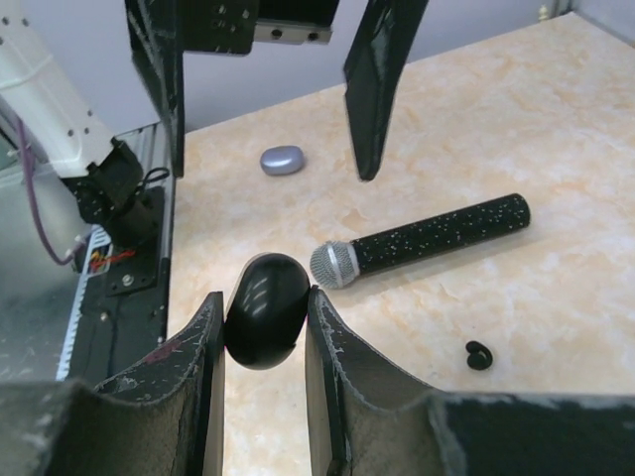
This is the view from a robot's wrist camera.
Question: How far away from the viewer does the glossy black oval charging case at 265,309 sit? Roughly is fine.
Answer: 13 centimeters

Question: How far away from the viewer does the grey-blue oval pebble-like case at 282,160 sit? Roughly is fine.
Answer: 61 centimeters

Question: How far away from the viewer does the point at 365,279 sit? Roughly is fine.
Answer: 48 centimeters

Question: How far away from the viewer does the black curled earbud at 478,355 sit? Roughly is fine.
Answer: 39 centimeters

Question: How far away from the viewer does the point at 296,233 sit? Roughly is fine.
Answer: 54 centimeters

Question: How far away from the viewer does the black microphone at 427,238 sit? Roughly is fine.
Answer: 46 centimeters

